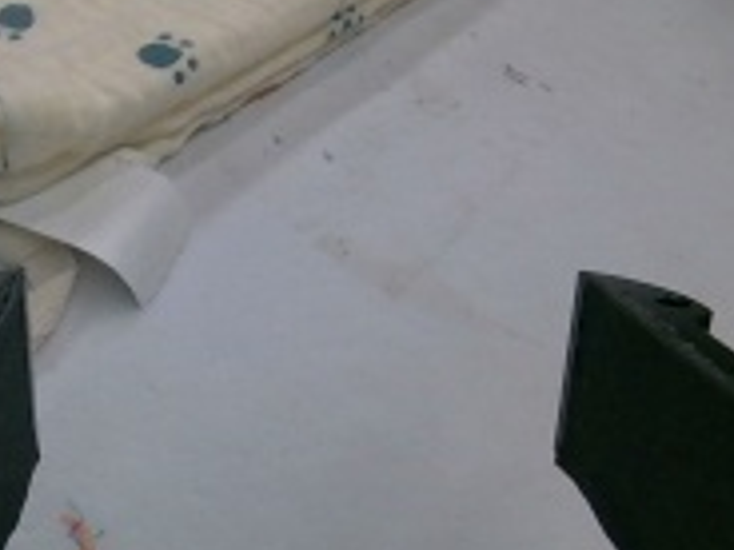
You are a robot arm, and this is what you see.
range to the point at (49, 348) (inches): 7
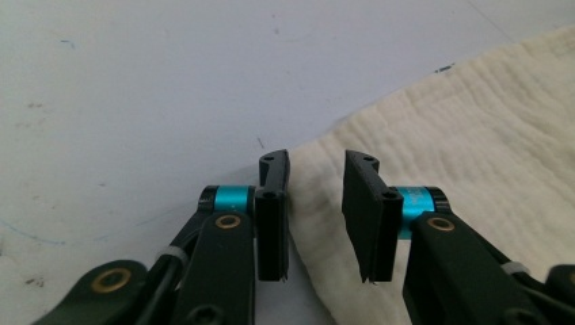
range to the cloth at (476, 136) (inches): 6
